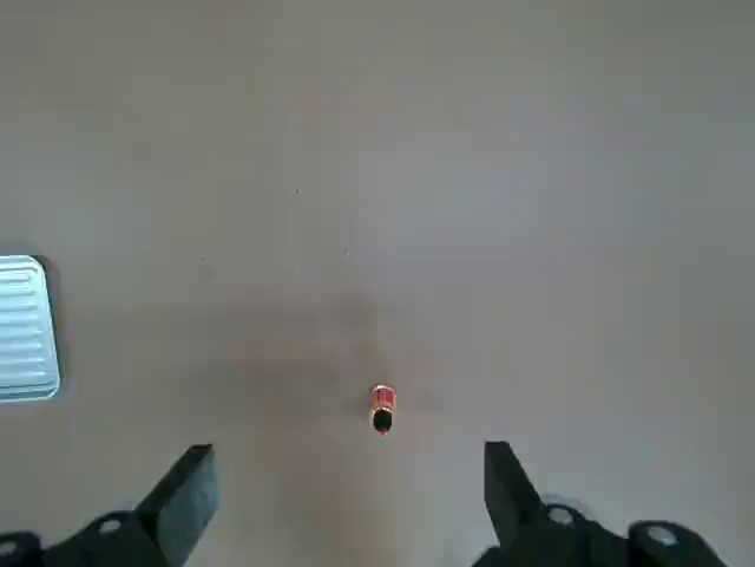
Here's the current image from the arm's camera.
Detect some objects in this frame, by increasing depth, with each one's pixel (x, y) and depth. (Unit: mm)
small red cylinder: [382, 397], 588 mm
white plastic tray: [28, 360], 627 mm

